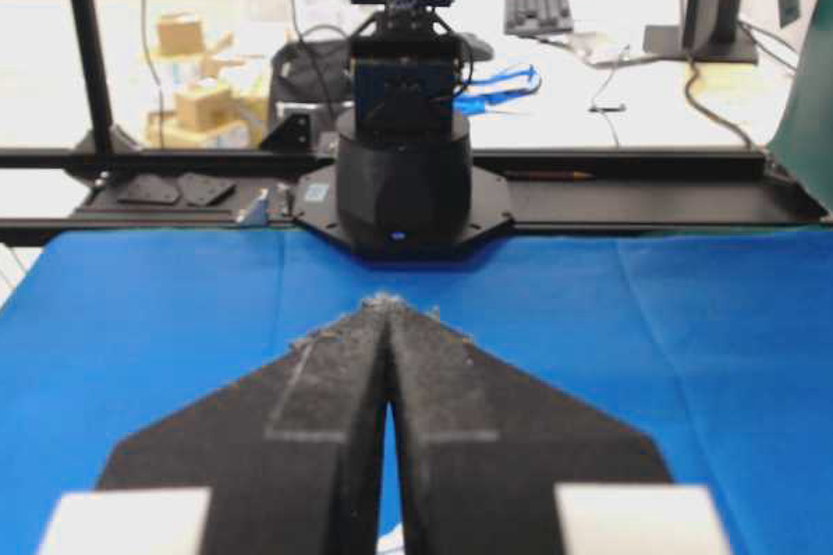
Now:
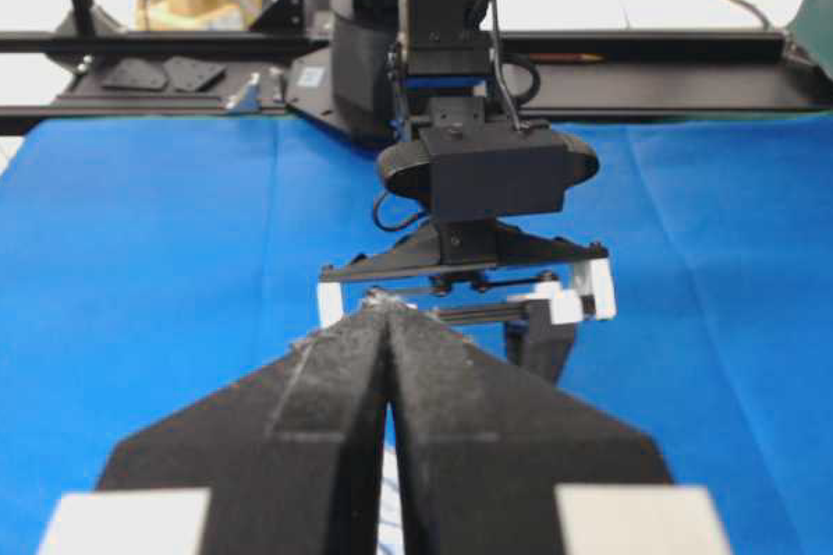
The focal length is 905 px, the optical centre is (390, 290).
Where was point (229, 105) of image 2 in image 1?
[238, 218]
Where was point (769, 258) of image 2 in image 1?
[755, 365]
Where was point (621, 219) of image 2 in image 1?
[613, 328]
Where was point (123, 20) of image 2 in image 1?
[139, 138]
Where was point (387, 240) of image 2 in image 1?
hidden
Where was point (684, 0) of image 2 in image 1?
[670, 121]
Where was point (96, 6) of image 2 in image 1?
[115, 125]
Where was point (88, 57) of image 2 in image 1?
[105, 173]
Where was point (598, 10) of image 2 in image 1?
[588, 130]
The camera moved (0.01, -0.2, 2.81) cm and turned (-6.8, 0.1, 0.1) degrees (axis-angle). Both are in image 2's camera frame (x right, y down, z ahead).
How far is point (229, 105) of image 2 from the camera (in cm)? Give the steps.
Match in image 1: (238, 218)
Lens distortion: small
With the camera's turn undone = (238, 218) rotated by (6.8, -0.1, -0.1) degrees = (234, 109)
Disparity in x = 234 - 229 = 5 px, too small to triangulate
Estimated depth ~ 78.6 cm
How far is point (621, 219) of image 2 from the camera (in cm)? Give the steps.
Match in image 1: (613, 328)
Lens distortion: small
With the camera's turn undone = (613, 328) rotated by (6.8, -0.1, -0.1) degrees = (612, 220)
Disparity in x = 612 - 621 = -9 px, too small to triangulate
Estimated depth ~ 65.5 cm
